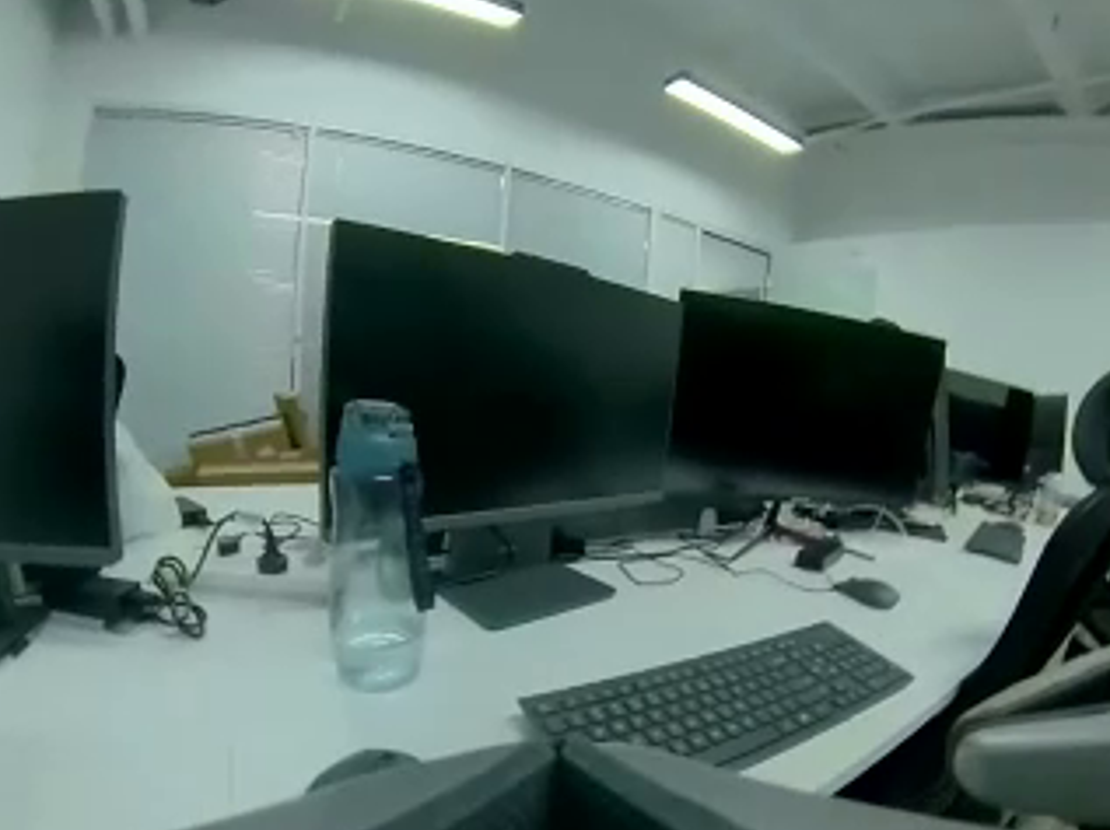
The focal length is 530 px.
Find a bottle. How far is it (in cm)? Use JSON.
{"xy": [379, 579], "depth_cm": 43.8}
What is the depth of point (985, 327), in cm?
290.3
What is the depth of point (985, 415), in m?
1.64
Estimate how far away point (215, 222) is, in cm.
226.5
